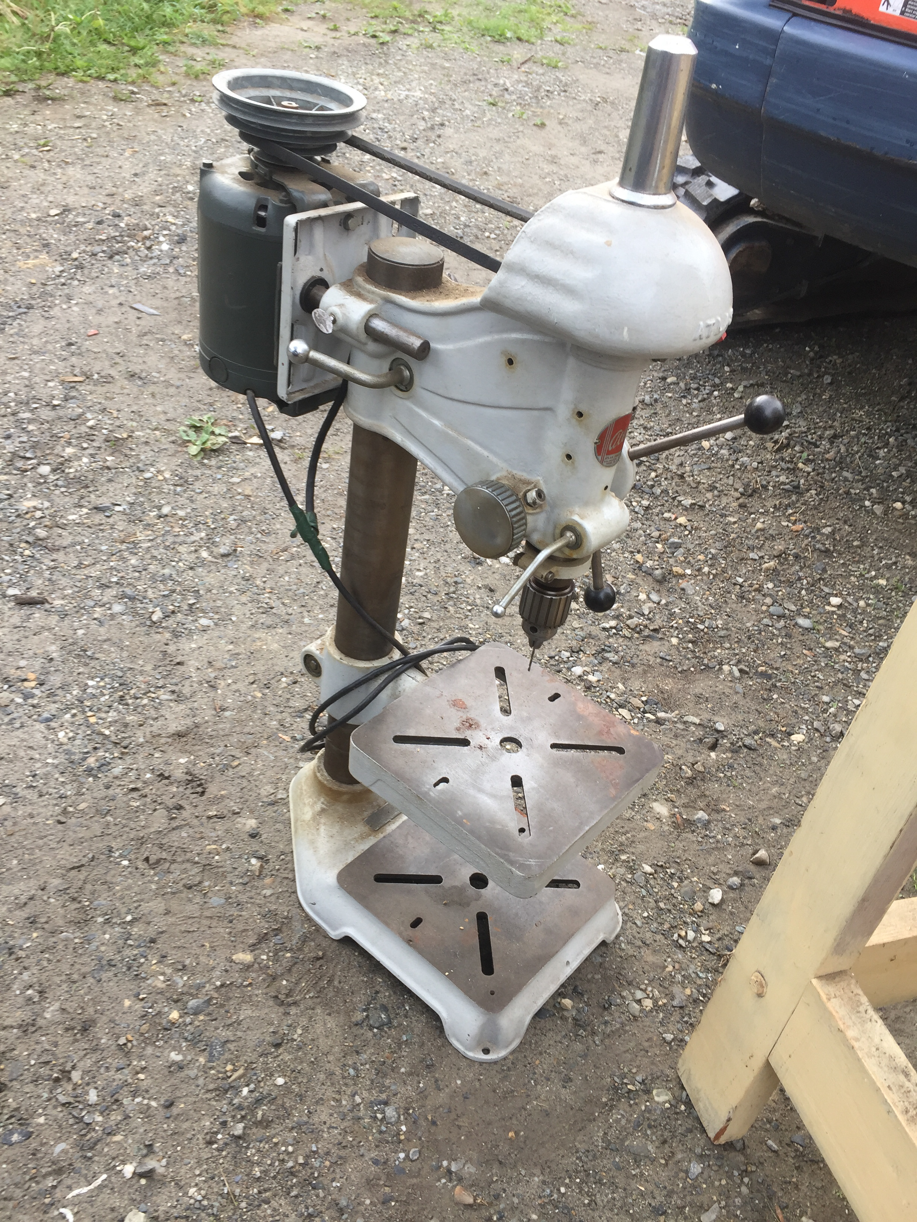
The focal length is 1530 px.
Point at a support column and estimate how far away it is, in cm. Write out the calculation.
Pixel: (371, 561)
Edges: (341, 781), (385, 439)
Span in pixels = √((385 − 341)² + (781 − 439)²) = 345 px
Real span ≈ 33.8 cm
Distance from the camera = focal length × real span / span in pixels = 1530 × 33.8 / 345 = 149.9 cm
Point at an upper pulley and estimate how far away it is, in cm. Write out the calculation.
Pixel: (288, 108)
Edges: (215, 94), (361, 121)
Span in pixels = √((361 − 215)² + (121 − 94)²) = 148 px
Real span ≈ 13.0 cm
Distance from the camera = focal length × real span / span in pixels = 1530 × 13.0 / 148 = 134.4 cm
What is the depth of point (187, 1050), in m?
1.51
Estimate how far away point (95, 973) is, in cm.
155.8
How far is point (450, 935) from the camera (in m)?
1.56
